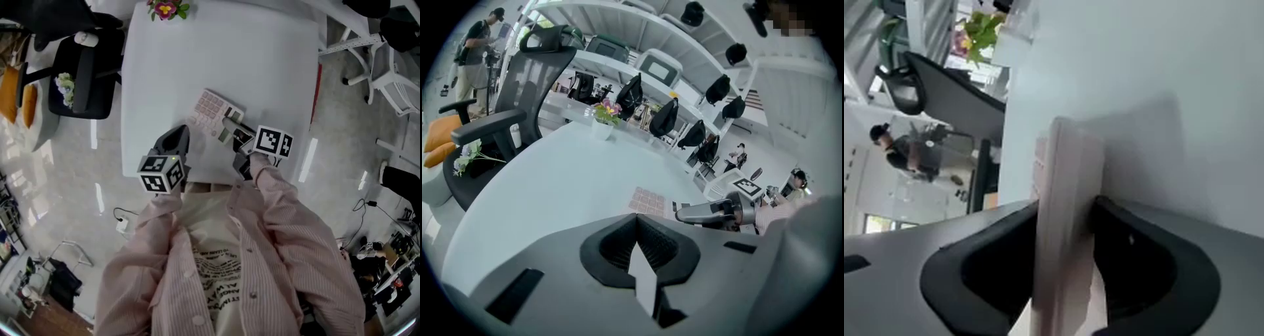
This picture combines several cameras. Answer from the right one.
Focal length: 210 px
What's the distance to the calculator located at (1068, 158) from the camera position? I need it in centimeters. 10.3
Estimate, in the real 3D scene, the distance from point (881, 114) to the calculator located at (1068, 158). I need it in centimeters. 471.0
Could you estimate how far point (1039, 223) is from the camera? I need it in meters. 0.103
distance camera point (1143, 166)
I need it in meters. 0.105
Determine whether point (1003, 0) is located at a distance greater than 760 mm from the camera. yes
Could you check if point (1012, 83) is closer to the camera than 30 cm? no
